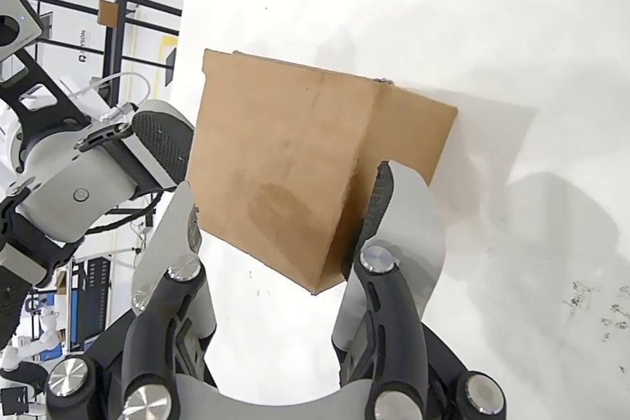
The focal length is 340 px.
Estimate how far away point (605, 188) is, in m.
0.110
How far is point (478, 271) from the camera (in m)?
0.149
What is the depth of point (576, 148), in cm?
11.8
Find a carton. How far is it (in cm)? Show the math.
Position in the image: (281, 159)
Edges: (290, 279), (333, 71)
Span in the image = √((333 - 290)² + (279 - 71)²) = 212 px
Actual span ≈ 8.0 cm
Depth = focal length × actual span / span in the image = 340 × 8.0 / 212 = 12.8 cm
